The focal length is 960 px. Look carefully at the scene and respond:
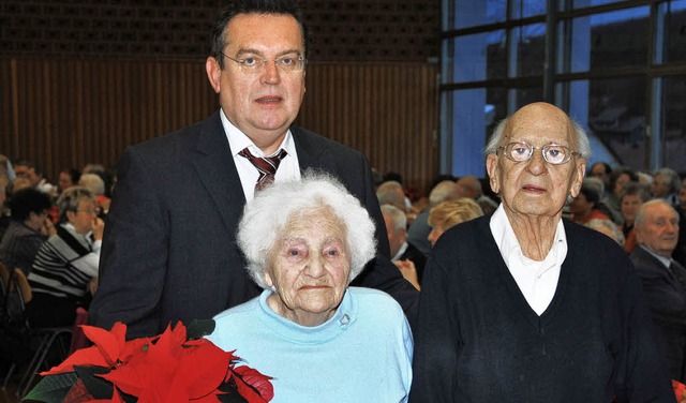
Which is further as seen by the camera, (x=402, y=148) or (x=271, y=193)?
(x=402, y=148)

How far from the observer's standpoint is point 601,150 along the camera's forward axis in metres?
13.4

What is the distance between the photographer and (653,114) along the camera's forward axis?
12.4m

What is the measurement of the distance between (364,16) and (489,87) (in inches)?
98.9

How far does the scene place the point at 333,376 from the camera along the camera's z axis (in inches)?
83.7

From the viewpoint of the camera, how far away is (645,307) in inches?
83.9

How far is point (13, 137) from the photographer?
15867mm

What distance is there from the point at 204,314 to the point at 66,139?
1447 cm

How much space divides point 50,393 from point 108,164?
49.1 feet

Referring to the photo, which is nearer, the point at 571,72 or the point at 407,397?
the point at 407,397

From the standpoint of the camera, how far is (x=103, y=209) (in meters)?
8.95

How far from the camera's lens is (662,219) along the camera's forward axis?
552 cm

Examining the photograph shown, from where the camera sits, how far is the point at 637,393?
2.09m

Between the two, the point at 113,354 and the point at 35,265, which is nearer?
the point at 113,354

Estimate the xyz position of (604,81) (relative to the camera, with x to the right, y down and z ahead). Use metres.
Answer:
(3.63, -1.66, 13.39)

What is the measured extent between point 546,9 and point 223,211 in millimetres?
12858

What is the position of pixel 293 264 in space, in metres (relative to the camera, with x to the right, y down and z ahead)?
(-0.11, 0.14, 2.14)

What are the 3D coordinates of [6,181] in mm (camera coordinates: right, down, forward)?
(-3499, -206, 10031)

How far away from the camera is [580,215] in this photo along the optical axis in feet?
25.1

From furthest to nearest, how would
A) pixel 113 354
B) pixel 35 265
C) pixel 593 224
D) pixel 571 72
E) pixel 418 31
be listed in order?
1. pixel 418 31
2. pixel 571 72
3. pixel 35 265
4. pixel 593 224
5. pixel 113 354

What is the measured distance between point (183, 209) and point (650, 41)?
11208 millimetres

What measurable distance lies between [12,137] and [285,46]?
47.8 feet

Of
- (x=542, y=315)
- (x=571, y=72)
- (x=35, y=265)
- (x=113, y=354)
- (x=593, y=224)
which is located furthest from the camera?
(x=571, y=72)
